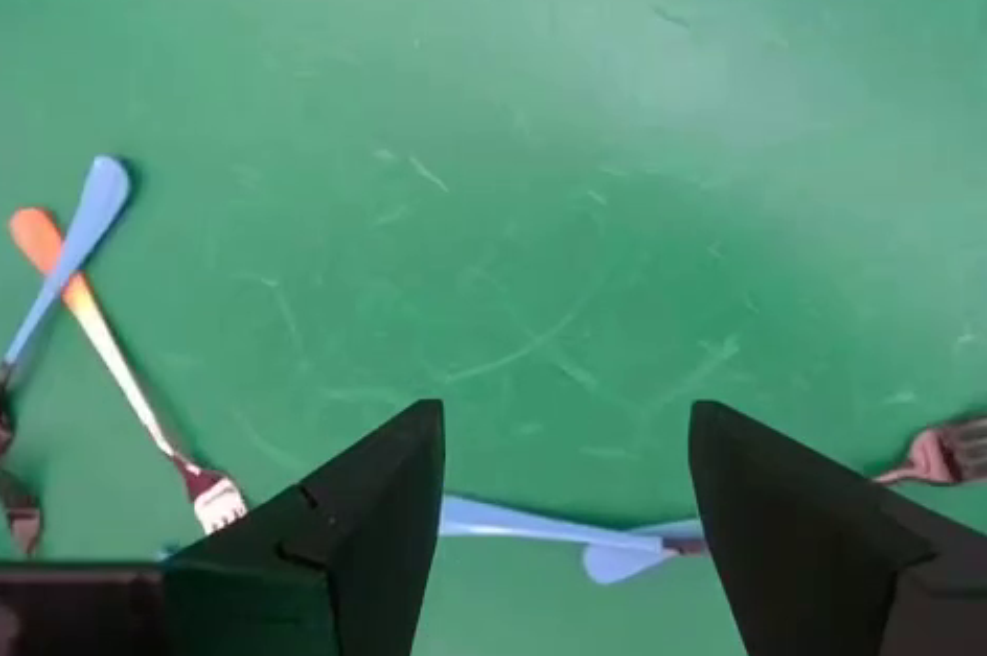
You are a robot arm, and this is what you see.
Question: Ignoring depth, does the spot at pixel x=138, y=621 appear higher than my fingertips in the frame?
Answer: no

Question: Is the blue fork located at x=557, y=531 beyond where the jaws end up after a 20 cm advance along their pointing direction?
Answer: no

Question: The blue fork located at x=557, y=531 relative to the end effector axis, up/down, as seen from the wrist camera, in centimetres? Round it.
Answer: down 12 cm

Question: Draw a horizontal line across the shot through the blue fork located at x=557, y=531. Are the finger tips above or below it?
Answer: above

